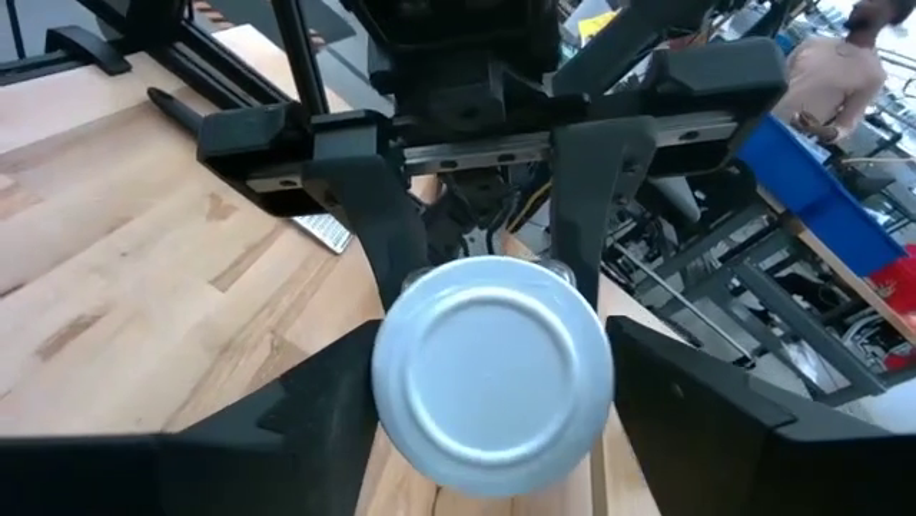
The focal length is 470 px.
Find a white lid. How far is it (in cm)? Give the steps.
Position in the image: (494, 366)
Opposite edges: (372, 376), (611, 376)
Size in the image = 611 - 372 = 239 px
Physical size ≈ 4.5 cm
Distance = focal length * physical size / size in the image = 470 * 4.5 / 239 = 8.8 cm
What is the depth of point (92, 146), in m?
0.373
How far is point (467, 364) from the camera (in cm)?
8.5
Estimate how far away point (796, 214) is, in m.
2.249
